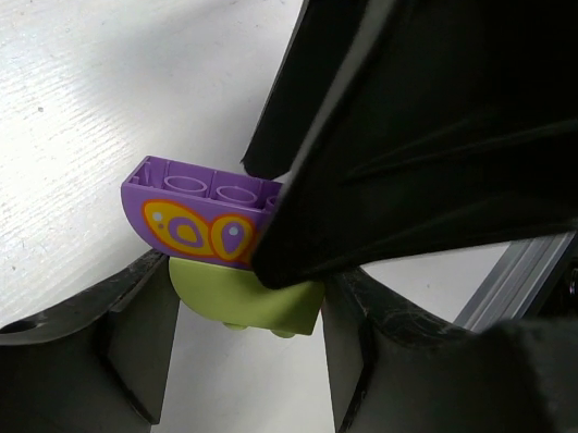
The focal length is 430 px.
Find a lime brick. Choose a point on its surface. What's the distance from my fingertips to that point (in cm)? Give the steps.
Where the fingertips would meet: pixel (250, 251), depth: about 14.9 cm
Lime brick: pixel (242, 297), depth: about 12.9 cm
Ahead = object depth - fingertip depth = 12.9 - 14.9 = -2.0 cm
Right of the fingertips: about -0.2 cm
Down from the fingertips: about 1.2 cm
Total distance = sqrt(ahead^2 + right^2 + down^2) = sqrt((-2.0)^2 + (-0.2)^2 + 1.2^2) = 2.3 cm
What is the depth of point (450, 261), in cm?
35.7
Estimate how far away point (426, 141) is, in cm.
9.1
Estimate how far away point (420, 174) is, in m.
0.10
